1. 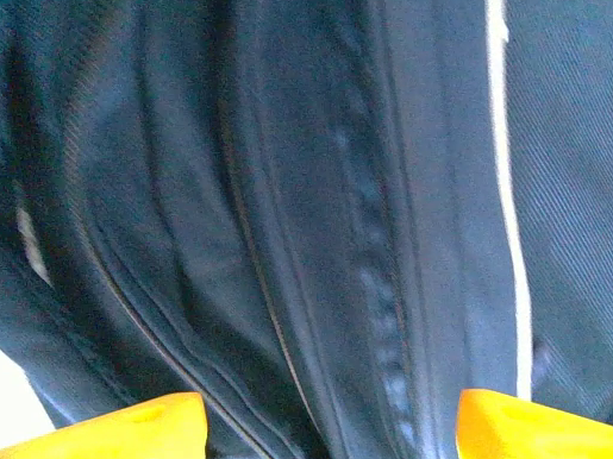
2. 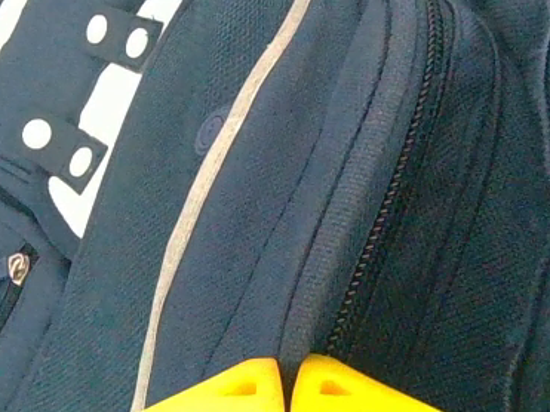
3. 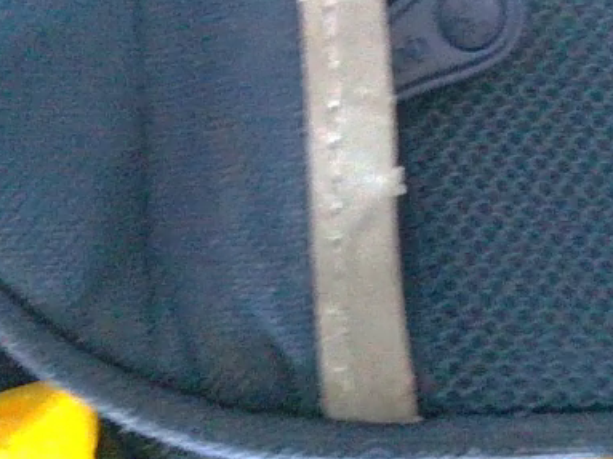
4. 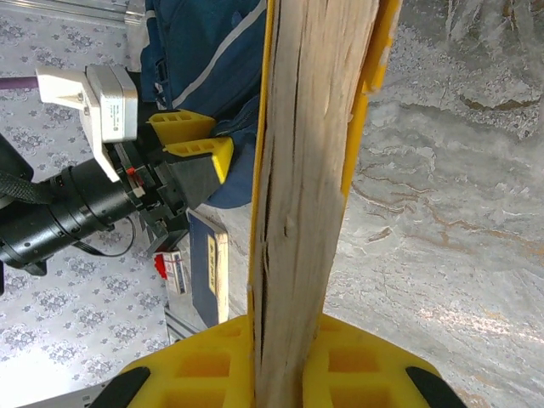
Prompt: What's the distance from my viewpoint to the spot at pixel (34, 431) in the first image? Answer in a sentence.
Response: The estimated depth of the spot at pixel (34, 431) in the first image from the camera is 162 millimeters.

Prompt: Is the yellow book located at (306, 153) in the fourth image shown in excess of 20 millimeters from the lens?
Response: Yes.

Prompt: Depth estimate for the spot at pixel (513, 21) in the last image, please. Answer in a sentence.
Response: The depth of the spot at pixel (513, 21) in the last image is 173 millimeters.

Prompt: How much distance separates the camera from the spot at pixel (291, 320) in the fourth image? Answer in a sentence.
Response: The spot at pixel (291, 320) in the fourth image has a depth from the camera of 61 millimeters.

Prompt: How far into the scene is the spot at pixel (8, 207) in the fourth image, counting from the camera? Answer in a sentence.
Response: The image puts the spot at pixel (8, 207) in the fourth image at a depth of 251 millimeters.

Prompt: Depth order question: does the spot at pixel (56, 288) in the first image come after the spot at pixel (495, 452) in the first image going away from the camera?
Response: Yes.

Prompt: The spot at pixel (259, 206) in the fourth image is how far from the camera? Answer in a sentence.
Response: Seen from the camera, the spot at pixel (259, 206) in the fourth image lies at a depth of 54 millimeters.

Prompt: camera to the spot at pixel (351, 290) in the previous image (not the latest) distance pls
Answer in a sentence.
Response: Seen from the camera, the spot at pixel (351, 290) in the previous image (not the latest) lies at a depth of 74 millimeters.

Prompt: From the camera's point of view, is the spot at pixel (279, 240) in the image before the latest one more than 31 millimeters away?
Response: Yes.

